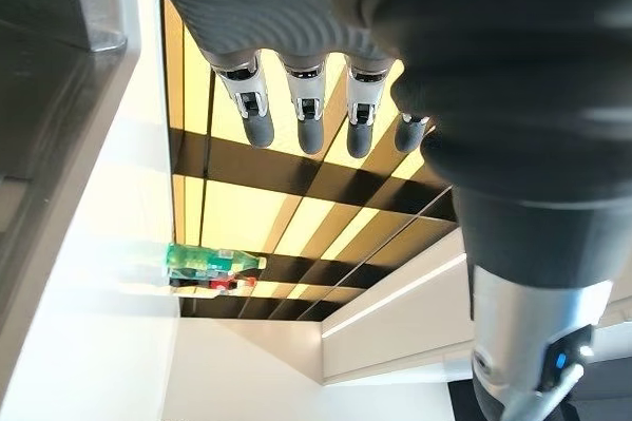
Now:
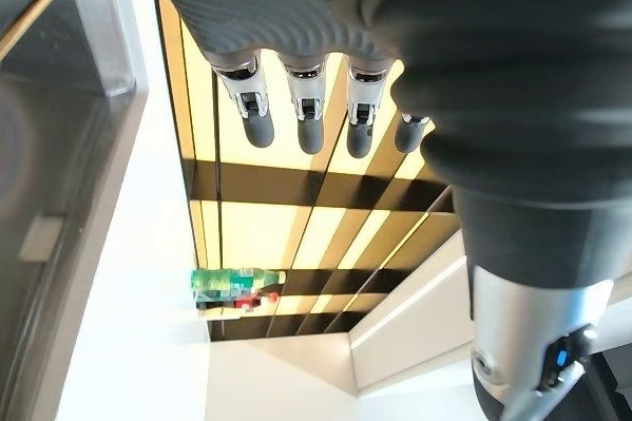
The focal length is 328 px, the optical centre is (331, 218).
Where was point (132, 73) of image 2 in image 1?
[124, 29]
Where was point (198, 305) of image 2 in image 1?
[172, 281]
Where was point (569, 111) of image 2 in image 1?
on the gripper
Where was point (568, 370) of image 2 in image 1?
on the gripper
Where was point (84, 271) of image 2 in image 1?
[47, 248]
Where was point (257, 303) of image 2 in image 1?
[234, 286]
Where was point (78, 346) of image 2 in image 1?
[32, 333]
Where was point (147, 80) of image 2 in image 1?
[140, 39]
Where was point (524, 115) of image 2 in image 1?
on the gripper
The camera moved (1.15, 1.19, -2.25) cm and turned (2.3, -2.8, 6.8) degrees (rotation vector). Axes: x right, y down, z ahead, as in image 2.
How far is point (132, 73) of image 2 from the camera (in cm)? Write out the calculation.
In image 1: (124, 29)
Lens distortion: small
With the camera's turn undone = (124, 29) rotated by (-2.3, 2.8, -6.8) degrees = (131, 75)
Parallax in y = 75 - 73 = 2 px, too small to triangulate
Depth by eye ~ 39.3 cm
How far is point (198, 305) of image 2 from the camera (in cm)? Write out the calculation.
In image 1: (172, 281)
Lens distortion: small
With the camera's turn undone = (172, 281) rotated by (-2.3, 2.8, -6.8) degrees = (199, 311)
Parallax in y = 311 - 305 = 6 px, too small to triangulate
Depth by eye ~ 95.8 cm
